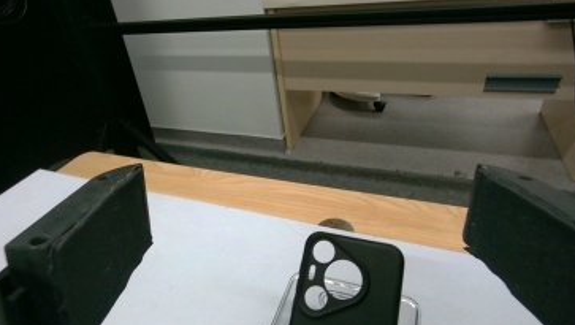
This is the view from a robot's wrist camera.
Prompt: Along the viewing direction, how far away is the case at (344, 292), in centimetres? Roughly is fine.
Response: Approximately 26 centimetres.

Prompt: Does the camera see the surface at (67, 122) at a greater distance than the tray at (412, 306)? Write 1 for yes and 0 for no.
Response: 1

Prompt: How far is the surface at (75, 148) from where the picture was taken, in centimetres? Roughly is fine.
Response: Approximately 152 centimetres.

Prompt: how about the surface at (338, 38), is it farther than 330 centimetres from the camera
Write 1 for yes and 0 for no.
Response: 0

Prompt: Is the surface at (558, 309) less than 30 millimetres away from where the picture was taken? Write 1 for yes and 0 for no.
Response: 0

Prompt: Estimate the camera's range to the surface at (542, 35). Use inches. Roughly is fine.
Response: Approximately 43 inches.

